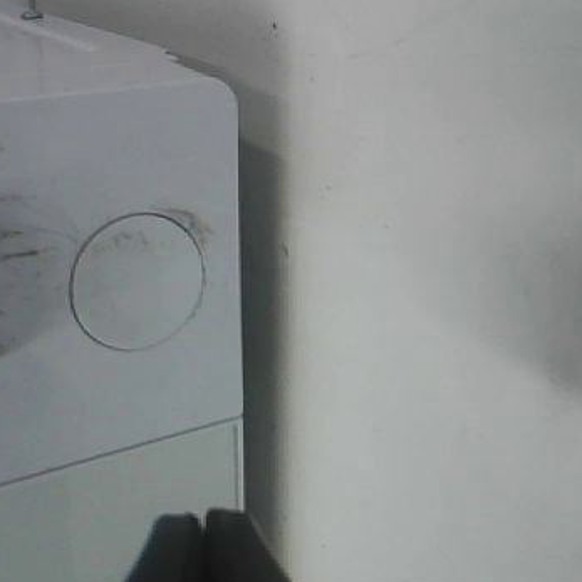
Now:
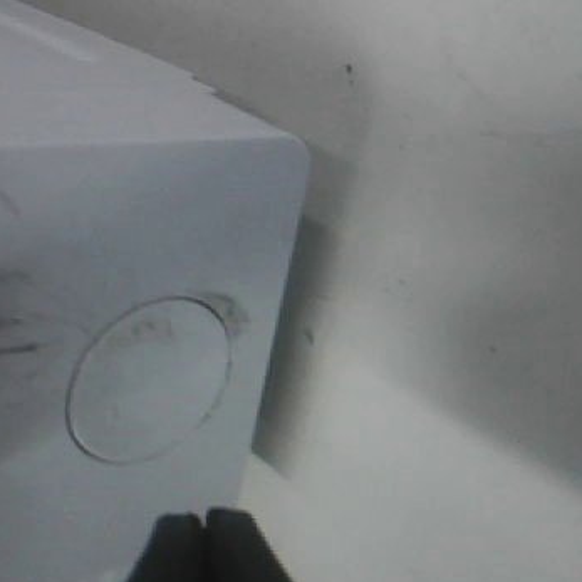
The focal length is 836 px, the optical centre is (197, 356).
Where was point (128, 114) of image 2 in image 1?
[95, 82]
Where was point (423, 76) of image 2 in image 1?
[317, 20]
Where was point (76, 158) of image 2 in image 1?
[43, 109]
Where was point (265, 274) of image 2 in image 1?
[219, 192]
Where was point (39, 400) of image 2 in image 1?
[47, 294]
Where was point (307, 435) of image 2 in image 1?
[293, 333]
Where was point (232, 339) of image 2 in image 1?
[200, 247]
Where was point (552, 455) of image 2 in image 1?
[432, 293]
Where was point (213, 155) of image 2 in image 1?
[153, 100]
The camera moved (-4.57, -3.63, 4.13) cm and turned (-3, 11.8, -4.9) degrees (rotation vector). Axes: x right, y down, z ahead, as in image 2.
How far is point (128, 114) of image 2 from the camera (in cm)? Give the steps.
Match in image 1: (95, 82)
Lens distortion: small
Corrected for the turn = (95, 82) rotated by (3, -11.8, 4.9) degrees = (-63, 3)
Shift in x = -63 - 128 = -191 px
Pixels from centre = -63 - 197 = -260 px
Depth = (focal length * move right - pixels from centre * move ahead) / shift = (836 * (-4.57) - (-260) * 4.13) / (-191) = (-3820.52 - (-1073.8)) / (-191) = -2746.72 / (-191) = 14.4 cm
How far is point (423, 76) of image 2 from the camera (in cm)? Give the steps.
Match in image 1: (317, 20)
Lens distortion: small
Corrected for the turn = (317, 20) rotated by (3, -11.8, 4.9) degrees = (175, -23)
Shift in x = 175 - 423 = -248 px
Pixels from centre = 175 - 197 = -22 px
Depth = (focal length * move right - pixels from centre * move ahead) / shift = (836 * (-4.57) - (-22) * 4.13) / (-248) = (-3820.52 - (-90.86)) / (-248) = -3729.66 / (-248) = 15.0 cm
